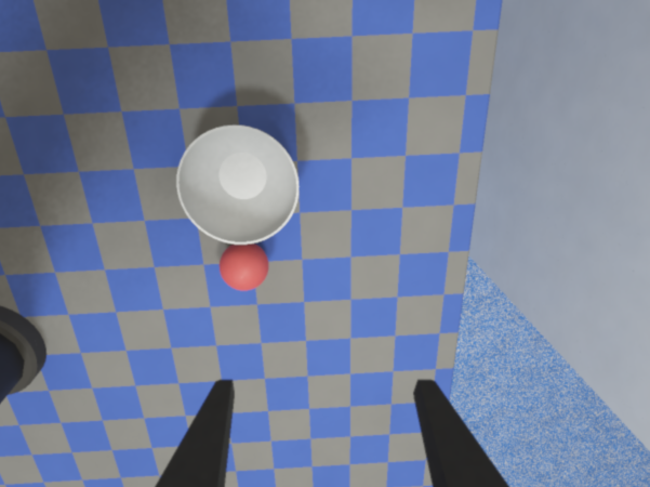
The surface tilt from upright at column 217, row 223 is 30 degrees.
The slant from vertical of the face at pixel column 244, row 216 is 43 degrees.
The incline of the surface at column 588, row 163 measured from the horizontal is 90 degrees.
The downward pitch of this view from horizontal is 67 degrees.
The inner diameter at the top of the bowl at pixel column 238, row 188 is 83 mm.
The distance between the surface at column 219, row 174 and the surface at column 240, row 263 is 71 mm.
